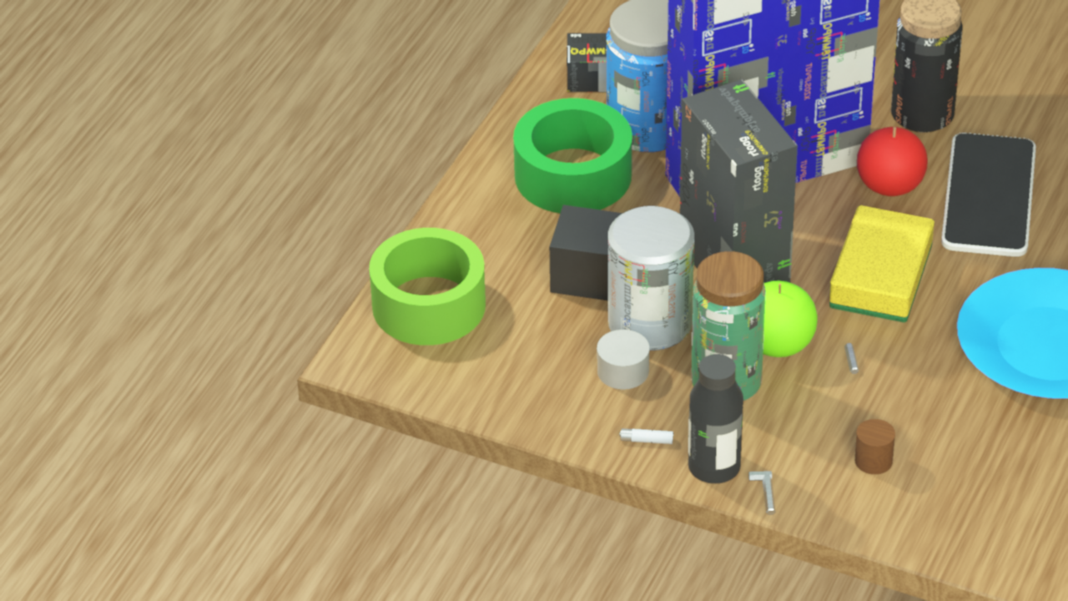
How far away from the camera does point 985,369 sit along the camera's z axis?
2.794m

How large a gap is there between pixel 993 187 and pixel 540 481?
1.002 m

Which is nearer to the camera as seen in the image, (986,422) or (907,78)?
(986,422)

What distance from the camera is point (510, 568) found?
3735 mm

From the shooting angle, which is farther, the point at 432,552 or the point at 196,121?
the point at 196,121

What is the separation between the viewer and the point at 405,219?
13.708 ft

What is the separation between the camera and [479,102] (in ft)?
14.262

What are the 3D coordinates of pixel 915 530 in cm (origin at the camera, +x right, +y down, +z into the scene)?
(31.5, 18.9, 268.2)

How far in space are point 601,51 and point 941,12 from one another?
0.329 m

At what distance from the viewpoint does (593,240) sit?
2863 mm

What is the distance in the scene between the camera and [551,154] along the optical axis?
9.960 ft

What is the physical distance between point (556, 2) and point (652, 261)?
5.833 ft

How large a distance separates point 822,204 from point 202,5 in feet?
5.654

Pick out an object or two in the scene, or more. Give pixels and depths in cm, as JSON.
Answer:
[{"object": "phone", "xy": [989, 194], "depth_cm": 297.2}, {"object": "jar", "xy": [639, 70], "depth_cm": 296.3}]

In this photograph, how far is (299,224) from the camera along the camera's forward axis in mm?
4173

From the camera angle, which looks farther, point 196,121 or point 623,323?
point 196,121

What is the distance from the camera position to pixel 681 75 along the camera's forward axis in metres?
2.891

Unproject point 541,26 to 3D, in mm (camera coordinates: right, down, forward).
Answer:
(10, -376, 4464)
